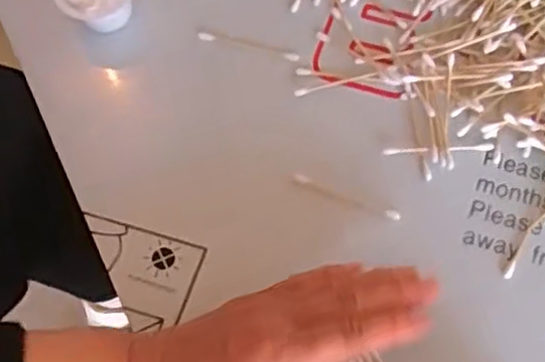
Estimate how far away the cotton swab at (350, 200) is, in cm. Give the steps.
Opposite edges: (291, 177), (401, 219)
Physical size ≈ 7.4 cm
Size in pixels = sqrt((401 - 291)^2 + (219 - 177)^2) = 118 px
Focal length ≈ 660 px
Depth = focal length * physical size / size in pixels = 660 * 7.4 / 118 = 41.4 cm
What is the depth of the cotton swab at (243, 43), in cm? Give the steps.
Opposite edges: (197, 32), (300, 57)
Physical size ≈ 7.2 cm
Size in pixels = sqrt((300 - 197)^2 + (57 - 32)^2) = 106 px
Depth = focal length * physical size / size in pixels = 660 * 7.2 / 106 = 44.8 cm
